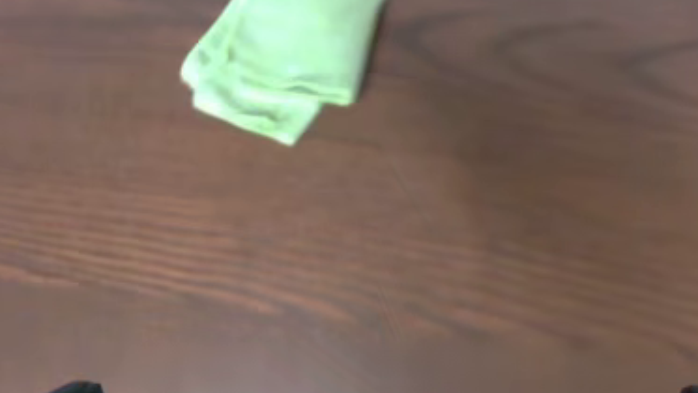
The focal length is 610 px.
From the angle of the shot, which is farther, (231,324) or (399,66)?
(399,66)

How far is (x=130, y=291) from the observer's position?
1.601 feet

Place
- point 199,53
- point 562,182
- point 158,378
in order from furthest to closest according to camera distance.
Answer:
point 199,53 → point 562,182 → point 158,378

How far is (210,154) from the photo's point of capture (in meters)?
0.522

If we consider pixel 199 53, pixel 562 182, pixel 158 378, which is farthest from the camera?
pixel 199 53

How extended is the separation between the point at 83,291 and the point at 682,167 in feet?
1.650

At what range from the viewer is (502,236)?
1.604ft

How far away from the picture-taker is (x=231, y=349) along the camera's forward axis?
47.0 centimetres

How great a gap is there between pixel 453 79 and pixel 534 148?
0.093 meters

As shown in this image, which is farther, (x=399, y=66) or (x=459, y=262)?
(x=399, y=66)

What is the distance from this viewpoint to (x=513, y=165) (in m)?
0.508

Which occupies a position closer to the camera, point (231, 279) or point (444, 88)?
point (231, 279)

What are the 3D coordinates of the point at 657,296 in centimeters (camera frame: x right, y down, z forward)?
(24.6, 8.0, 46.8)

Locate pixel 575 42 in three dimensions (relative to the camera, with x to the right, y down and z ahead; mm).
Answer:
(206, -141, 542)

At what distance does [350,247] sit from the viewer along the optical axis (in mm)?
492

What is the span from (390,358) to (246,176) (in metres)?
0.190

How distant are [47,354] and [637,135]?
51.1cm

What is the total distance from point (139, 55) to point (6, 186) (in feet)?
0.515

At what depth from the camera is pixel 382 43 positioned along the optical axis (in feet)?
1.802

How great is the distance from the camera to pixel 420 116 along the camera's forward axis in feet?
1.723

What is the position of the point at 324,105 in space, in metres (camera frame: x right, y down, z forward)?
(-0.020, -0.079, 0.532)

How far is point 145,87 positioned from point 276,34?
0.126m

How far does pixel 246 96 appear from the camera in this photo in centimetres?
52.2
